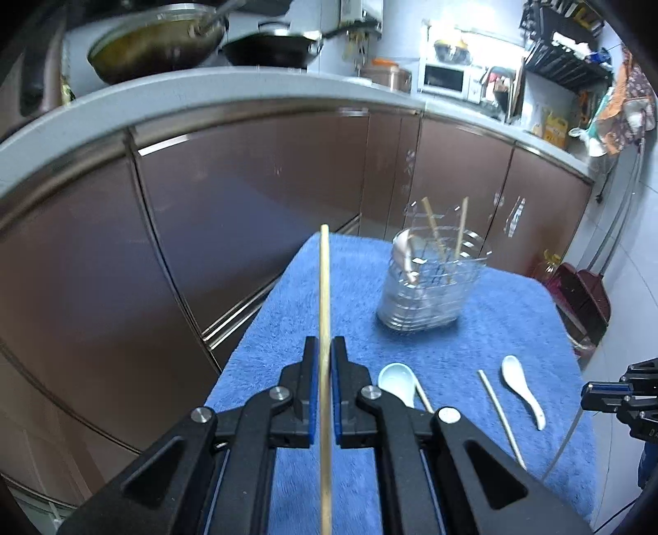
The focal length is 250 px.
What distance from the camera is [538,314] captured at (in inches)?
15.30

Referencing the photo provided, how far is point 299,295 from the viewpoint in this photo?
41.2cm

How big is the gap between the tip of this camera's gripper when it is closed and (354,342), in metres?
0.229

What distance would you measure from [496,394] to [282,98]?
0.545m

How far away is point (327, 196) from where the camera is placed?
0.552 m

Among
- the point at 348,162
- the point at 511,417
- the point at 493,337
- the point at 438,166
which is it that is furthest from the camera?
the point at 438,166

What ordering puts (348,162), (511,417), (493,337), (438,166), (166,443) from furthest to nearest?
(438,166) → (348,162) → (493,337) → (511,417) → (166,443)

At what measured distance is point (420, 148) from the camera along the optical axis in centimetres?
104.9

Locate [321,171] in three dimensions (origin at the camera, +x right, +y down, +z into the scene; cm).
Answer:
(-0.8, -21.9, 49.5)

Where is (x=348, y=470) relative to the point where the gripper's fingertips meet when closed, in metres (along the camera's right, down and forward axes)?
(0.025, 0.173, 0.081)

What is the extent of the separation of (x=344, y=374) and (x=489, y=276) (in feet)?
1.734

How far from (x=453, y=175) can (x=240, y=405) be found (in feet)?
4.030

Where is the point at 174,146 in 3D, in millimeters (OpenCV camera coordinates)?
(-171, -149, 222)

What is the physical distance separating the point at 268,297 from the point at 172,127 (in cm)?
29.5

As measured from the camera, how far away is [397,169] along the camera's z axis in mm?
905

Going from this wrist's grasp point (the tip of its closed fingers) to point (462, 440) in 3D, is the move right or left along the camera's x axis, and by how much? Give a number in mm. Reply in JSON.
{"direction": "right", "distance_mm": 38}

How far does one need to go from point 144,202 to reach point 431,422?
310mm

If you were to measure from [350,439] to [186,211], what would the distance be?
309mm

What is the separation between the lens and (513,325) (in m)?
0.369

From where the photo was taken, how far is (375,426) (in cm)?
6.7

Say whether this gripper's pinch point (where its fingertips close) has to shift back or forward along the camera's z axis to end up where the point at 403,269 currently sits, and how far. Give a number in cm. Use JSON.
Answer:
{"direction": "forward", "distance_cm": 17.2}

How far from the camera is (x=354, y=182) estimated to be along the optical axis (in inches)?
25.19

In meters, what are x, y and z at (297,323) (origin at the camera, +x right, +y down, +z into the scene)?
(-0.041, 0.069, 0.371)

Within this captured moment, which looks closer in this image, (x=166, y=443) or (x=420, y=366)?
(x=166, y=443)

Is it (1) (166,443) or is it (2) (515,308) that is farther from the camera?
(2) (515,308)

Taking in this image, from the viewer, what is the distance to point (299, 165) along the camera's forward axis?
426 mm

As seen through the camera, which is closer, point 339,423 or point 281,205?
point 339,423
